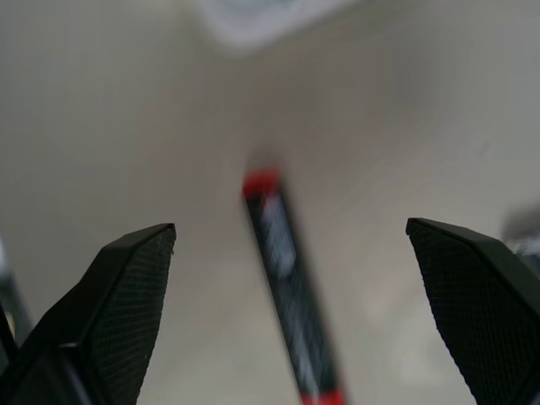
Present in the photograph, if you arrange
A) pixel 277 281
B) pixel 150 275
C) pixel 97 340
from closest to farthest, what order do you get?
pixel 97 340
pixel 150 275
pixel 277 281

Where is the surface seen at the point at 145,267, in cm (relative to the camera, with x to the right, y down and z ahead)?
(-2.8, 1.5, 7.8)

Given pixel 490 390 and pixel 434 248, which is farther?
pixel 434 248

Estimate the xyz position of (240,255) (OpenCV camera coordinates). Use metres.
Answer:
(-0.015, 0.027, 0.175)

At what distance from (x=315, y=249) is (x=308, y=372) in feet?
0.203

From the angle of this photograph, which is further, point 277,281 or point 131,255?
point 277,281

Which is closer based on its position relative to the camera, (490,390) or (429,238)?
(490,390)

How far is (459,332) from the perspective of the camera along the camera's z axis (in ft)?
0.245

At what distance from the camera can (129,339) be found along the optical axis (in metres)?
0.067

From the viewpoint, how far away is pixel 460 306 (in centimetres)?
7.5

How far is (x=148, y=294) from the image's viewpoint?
0.079m

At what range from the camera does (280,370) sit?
0.175 m

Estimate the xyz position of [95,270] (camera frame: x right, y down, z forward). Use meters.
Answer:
(-0.034, 0.013, 0.067)

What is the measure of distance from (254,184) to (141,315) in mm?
108

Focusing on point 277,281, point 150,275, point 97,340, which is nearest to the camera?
point 97,340

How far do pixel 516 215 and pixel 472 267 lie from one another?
0.385ft

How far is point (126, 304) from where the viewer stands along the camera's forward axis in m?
0.067

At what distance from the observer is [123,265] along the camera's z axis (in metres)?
0.068

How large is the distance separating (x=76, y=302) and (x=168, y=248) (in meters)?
0.037

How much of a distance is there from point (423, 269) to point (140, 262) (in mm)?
71

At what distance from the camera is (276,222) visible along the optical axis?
0.173 metres

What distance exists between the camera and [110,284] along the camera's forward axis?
63 mm

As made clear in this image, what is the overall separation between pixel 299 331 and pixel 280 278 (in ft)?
0.093
